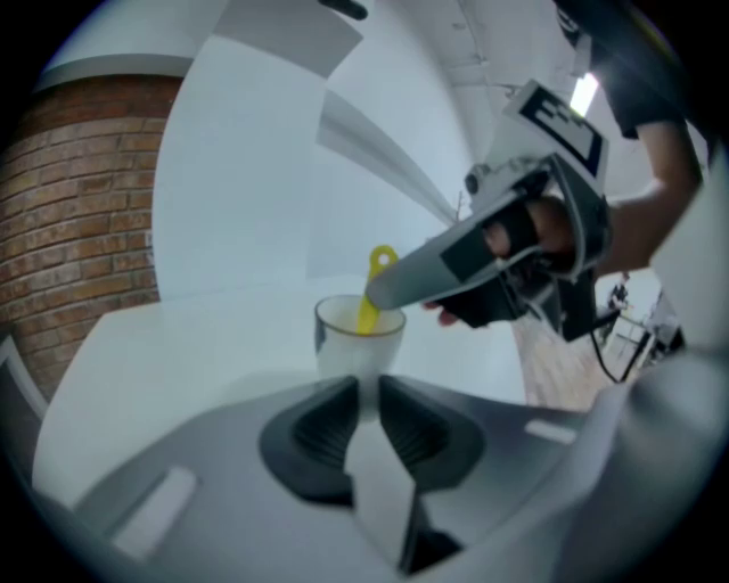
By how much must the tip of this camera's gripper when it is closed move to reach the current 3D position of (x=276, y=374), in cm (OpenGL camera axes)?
(-11.5, -4.4, -7.0)

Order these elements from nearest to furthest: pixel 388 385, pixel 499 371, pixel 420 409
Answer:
1. pixel 420 409
2. pixel 388 385
3. pixel 499 371

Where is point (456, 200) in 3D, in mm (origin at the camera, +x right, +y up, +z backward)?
(1089, 1106, -1777)

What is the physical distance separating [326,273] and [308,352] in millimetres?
655

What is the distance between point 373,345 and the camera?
11.0 cm

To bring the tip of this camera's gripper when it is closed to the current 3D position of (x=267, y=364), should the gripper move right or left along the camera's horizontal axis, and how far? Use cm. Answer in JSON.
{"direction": "left", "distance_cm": 13.3}

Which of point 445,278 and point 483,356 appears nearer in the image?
point 445,278

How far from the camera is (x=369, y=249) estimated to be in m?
1.058

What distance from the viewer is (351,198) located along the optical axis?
2.695 feet

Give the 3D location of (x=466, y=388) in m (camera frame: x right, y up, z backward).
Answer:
(0.122, -0.117, -0.174)

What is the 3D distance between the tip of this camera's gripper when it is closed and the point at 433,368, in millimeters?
139

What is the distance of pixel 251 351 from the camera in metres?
0.206

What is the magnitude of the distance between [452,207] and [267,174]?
1984 mm

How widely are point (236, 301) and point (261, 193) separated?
284 mm

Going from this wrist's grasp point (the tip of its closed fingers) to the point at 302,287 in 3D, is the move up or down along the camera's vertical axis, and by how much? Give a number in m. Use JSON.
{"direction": "up", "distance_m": 0.068}

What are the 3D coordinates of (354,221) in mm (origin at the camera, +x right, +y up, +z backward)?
(-59, 389, -890)

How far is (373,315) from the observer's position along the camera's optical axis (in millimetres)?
127

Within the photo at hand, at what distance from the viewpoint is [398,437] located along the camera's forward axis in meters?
0.081

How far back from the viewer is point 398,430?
0.267 feet

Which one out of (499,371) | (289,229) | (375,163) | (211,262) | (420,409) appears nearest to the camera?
(420,409)

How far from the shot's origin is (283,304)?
359mm

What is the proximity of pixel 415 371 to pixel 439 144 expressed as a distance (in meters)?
1.740

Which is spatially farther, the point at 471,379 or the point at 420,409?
the point at 471,379

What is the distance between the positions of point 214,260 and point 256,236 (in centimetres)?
12.5

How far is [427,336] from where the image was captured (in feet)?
0.955

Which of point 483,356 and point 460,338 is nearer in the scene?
point 483,356

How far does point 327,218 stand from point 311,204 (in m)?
0.105
